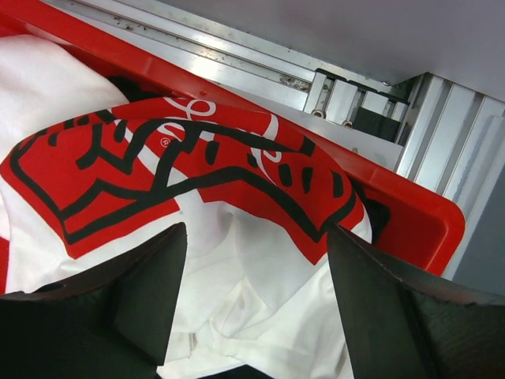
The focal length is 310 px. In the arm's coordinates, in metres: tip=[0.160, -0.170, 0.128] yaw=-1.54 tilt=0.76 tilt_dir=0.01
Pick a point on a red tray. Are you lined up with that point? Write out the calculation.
Red tray: pixel (423, 233)
Going straight down, the gripper lands at: (255, 217)
Offset right in the picture ≈ 0.115 m
Offset up in the picture ≈ -0.015 m
Picture right, in the arm's axes = (cos(yaw), sin(yaw)) = (cos(-1.54), sin(-1.54)) = (0.031, -1.000)
Picture up, in the arm's axes = (-sin(yaw), cos(yaw)) = (1.000, 0.031)
Move = offset right * picture right + offset up * picture up = 0.115 * (0.031, -1.000) + (-0.015) * (1.000, 0.031) = (-0.011, -0.115) m
Target = tip + move = (0.160, -0.170) + (-0.011, -0.115) = (0.149, -0.285) m
Distance to move = sqrt((-0.011)^2 + (-0.115)^2) = 0.116 m
Lined up (within 0.02 m)? 0.116 >= 0.02, so no
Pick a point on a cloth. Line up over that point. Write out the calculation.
Cloth: pixel (104, 179)
Going straight down, the gripper lands at: (255, 217)
Offset right in the picture ≈ -0.087 m
Offset up in the picture ≈ 0.023 m
Picture right, in the arm's axes = (cos(yaw), sin(yaw)) = (cos(-1.54), sin(-1.54)) = (0.031, -1.000)
Picture up, in the arm's axes = (-sin(yaw), cos(yaw)) = (1.000, 0.031)
Move = offset right * picture right + offset up * picture up = -0.087 * (0.031, -1.000) + 0.023 * (1.000, 0.031) = (0.020, 0.088) m
Target = tip + move = (0.160, -0.170) + (0.020, 0.088) = (0.180, -0.082) m
Distance to move = sqrt(0.020^2 + 0.088^2) = 0.090 m
Already lined up (within 0.02 m)? 0.090 >= 0.02, so no
